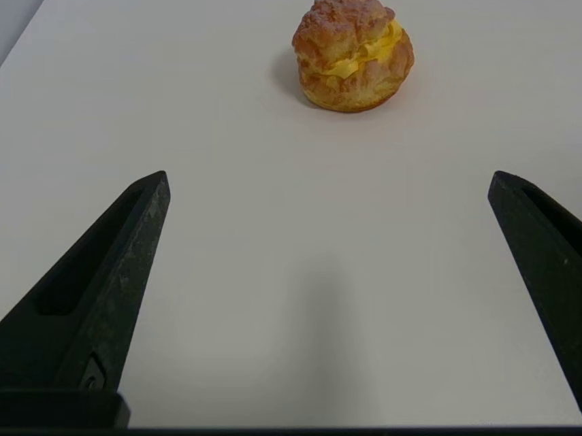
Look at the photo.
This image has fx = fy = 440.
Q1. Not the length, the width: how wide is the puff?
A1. I'd put it at 7.5 centimeters.

